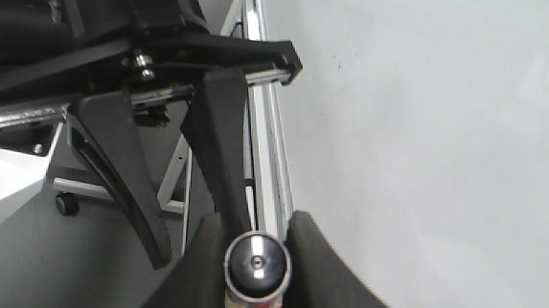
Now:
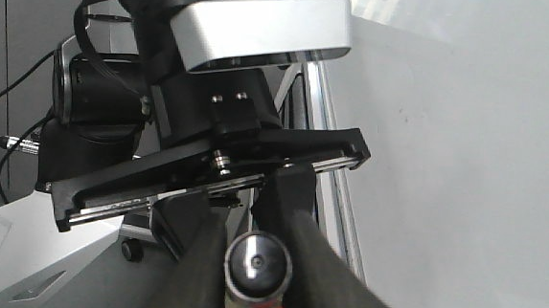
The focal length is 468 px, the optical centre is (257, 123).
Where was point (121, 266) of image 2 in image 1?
[54, 221]
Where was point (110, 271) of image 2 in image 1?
[42, 226]
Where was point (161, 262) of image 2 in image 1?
[97, 217]
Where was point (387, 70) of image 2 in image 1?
[327, 25]
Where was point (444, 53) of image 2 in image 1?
[382, 8]
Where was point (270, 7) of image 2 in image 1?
moved
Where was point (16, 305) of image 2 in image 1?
out of view
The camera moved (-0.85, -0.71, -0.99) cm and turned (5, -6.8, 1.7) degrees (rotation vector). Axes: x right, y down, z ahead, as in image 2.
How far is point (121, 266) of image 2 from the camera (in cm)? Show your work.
In image 1: (54, 221)
Lens distortion: small
Corrected for the turn = (54, 221) rotated by (-5, 6.8, -1.7) degrees = (117, 264)
Shift in x = 117 − 121 = -4 px, too small to triangulate
Estimated depth ≈ 145.2 cm
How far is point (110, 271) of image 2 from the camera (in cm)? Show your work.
In image 1: (42, 226)
Lens distortion: small
Corrected for the turn = (42, 226) rotated by (-5, 6.8, -1.7) degrees = (106, 269)
Shift in x = 106 − 110 = -4 px, too small to triangulate
Estimated depth ≈ 142.9 cm
